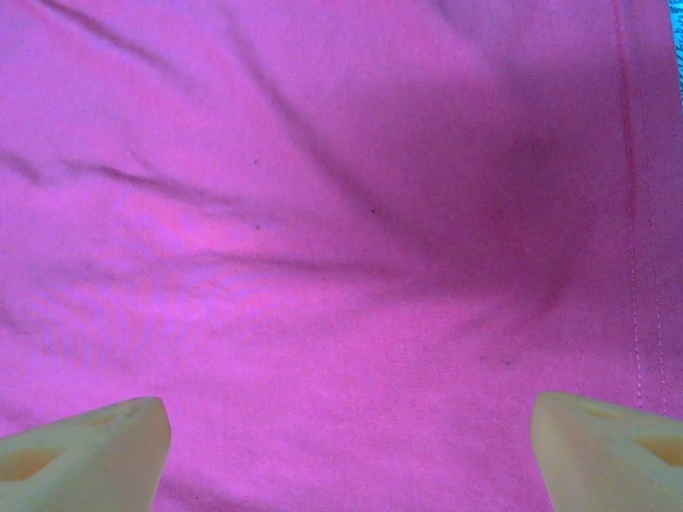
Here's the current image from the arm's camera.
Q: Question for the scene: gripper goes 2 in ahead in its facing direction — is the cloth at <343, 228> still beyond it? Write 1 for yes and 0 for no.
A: 1
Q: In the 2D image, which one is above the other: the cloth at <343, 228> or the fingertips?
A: the cloth at <343, 228>
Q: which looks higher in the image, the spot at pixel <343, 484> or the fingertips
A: the fingertips
